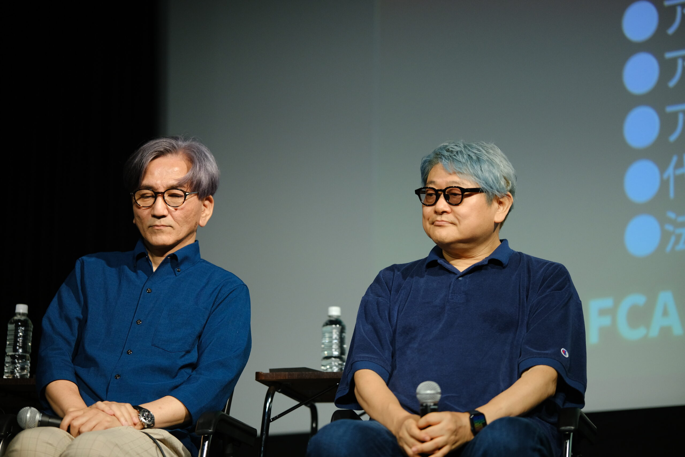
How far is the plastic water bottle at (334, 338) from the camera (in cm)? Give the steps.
Edges: (334, 306), (332, 371)
True size ≈ 35.9 cm
Size in pixels = √((334 - 332)² + (371 - 306)²) = 65 px
Focal length ≈ 1290 px
Distance = focal length × true size / size in pixels = 1290 × 35.9 / 65 = 712.5 cm
